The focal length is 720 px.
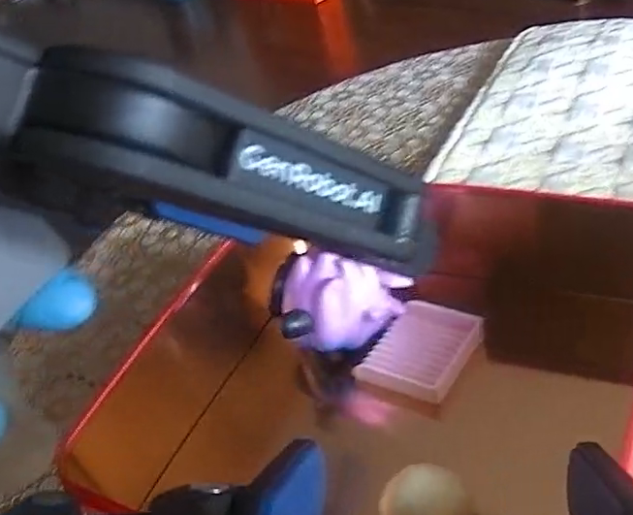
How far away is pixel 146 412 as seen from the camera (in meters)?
0.28

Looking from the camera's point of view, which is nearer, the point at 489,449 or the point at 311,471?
the point at 311,471

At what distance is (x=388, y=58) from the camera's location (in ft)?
5.89

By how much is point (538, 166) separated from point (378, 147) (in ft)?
0.38

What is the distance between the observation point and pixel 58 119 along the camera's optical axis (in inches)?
4.75

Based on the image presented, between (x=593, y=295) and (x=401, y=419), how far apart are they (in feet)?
0.33

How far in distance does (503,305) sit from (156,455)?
0.16 m

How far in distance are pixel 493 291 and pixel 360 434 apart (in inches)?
3.61

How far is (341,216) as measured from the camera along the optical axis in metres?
0.14

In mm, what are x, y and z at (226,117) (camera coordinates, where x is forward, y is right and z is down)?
(126, -16, -24)

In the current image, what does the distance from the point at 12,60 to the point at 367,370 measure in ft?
0.69

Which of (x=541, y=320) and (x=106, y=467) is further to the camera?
(x=541, y=320)

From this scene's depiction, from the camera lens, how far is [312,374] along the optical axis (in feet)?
1.04

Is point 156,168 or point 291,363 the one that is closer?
point 156,168

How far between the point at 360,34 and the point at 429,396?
1846mm

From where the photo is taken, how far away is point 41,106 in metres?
0.12

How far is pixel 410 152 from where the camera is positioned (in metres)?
0.46

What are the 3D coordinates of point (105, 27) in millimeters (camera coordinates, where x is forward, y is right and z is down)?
(2841, -910, -950)

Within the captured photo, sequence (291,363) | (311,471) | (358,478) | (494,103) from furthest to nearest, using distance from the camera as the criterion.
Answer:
(494,103), (291,363), (358,478), (311,471)

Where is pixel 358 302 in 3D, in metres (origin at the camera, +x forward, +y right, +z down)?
(0.290, 0.017, 0.018)

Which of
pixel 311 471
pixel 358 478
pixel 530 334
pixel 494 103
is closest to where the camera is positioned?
pixel 311 471

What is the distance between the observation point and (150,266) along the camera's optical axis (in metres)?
0.44

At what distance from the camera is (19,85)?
4.70 inches
